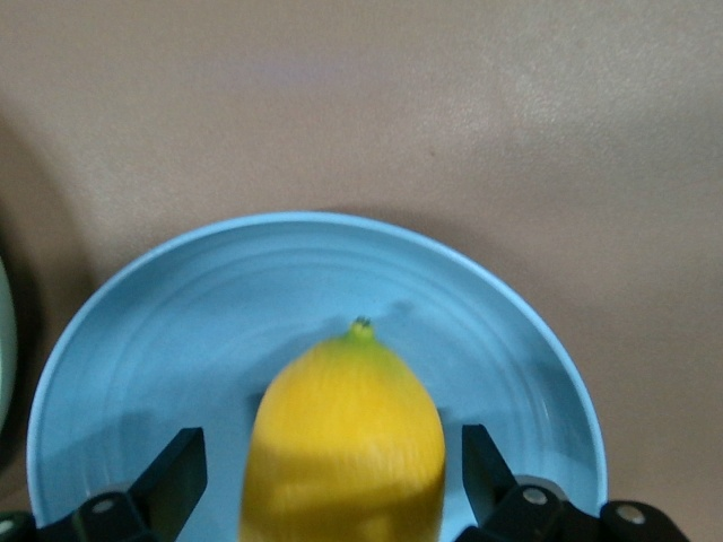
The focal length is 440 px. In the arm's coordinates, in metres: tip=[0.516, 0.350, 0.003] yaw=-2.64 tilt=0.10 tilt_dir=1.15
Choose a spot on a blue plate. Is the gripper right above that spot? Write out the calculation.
Blue plate: at (171, 340)
Going straight down, the gripper lands at: (335, 431)
Error right in the picture ≈ -0.062 m
Error up in the picture ≈ 0.034 m
Picture right, in the arm's axes = (cos(yaw), sin(yaw)) = (cos(-2.64), sin(-2.64)) = (-0.877, -0.481)
Picture up, in the arm's axes = (-sin(yaw), cos(yaw)) = (0.481, -0.877)
Move = error right × picture right + error up × picture up = -0.062 × (-0.877, -0.481) + 0.034 × (0.481, -0.877) = (0.071, 0.000) m
New position = tip + move = (0.516, 0.350) + (0.071, 0.000) = (0.587, 0.350) m
Length of the move = √(0.071² + 0.000²) = 0.071 m
Lined up (within 0.02 m)? 0.071 ≥ 0.02, so no
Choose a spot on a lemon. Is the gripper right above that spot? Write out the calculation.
Lemon: at (345, 442)
Going straight down, the gripper lands at: (335, 431)
Error right in the picture ≈ 0.009 m
Error up in the picture ≈ 0.022 m (as if seen from straight overhead; perspective puts the point's pixel below the landing spot)
Picture right, in the arm's axes = (cos(yaw), sin(yaw)) = (cos(-2.64), sin(-2.64)) = (-0.877, -0.481)
Picture up, in the arm's axes = (-sin(yaw), cos(yaw)) = (0.481, -0.877)
Move = error right × picture right + error up × picture up = 0.009 × (-0.877, -0.481) + 0.022 × (0.481, -0.877) = (0.003, -0.024) m
New position = tip + move = (0.516, 0.350) + (0.003, -0.024) = (0.519, 0.326) m
Length of the move = √(0.003² + (-0.024)²) = 0.024 m
Lined up (within 0.02 m)? 0.024 ≥ 0.02, so no
